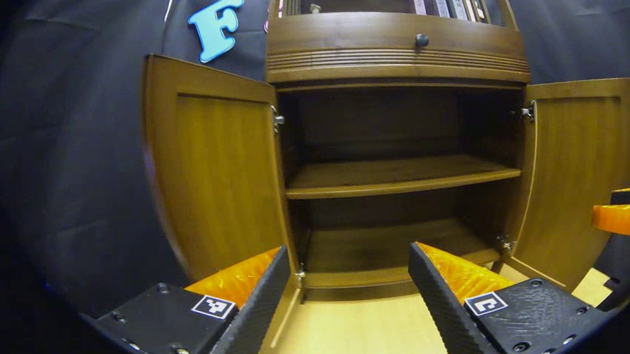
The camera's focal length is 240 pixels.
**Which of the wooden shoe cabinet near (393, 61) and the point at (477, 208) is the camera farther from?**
The point at (477, 208)

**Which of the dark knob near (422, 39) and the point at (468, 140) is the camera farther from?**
The point at (468, 140)

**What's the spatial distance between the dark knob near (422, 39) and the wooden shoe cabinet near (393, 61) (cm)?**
7 centimetres

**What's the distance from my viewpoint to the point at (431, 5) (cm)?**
47 centimetres

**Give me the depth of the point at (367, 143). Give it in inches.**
29 inches

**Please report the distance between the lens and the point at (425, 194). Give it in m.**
0.77 metres

